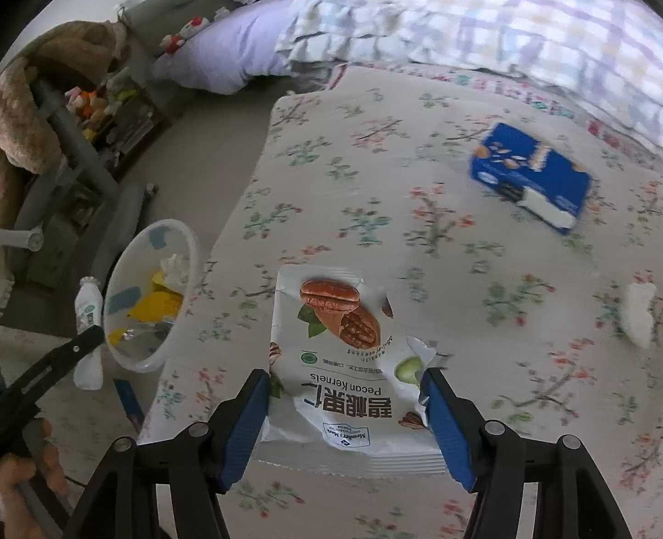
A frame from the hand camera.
the torn pecan packet camera range = 11.0 cm
